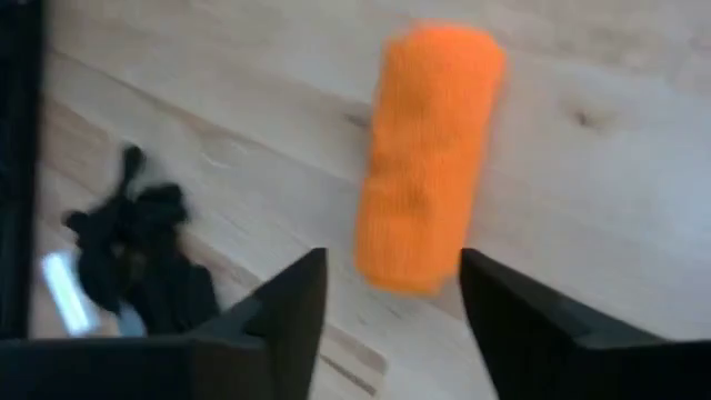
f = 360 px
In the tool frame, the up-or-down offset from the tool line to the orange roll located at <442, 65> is 5.7 cm up.
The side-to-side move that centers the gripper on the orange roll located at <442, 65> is 2.0 cm to the right.
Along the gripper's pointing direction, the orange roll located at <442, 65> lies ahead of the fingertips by 4.8 cm.
